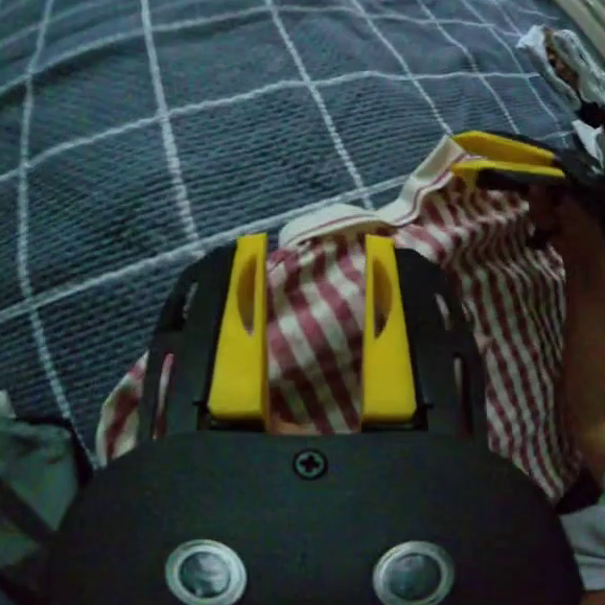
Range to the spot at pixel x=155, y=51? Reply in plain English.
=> From the lens, the spot at pixel x=155, y=51 is about 30.1 centimeters away.
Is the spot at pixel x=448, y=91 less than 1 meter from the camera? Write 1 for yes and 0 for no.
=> 1
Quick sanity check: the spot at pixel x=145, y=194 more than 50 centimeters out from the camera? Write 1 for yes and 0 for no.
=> 0
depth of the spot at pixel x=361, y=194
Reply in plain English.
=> The distance between the lens and the spot at pixel x=361, y=194 is 36.1 centimeters.
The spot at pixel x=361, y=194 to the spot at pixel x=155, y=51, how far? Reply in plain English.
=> The distance of the spot at pixel x=361, y=194 from the spot at pixel x=155, y=51 is about 38.8 centimeters.
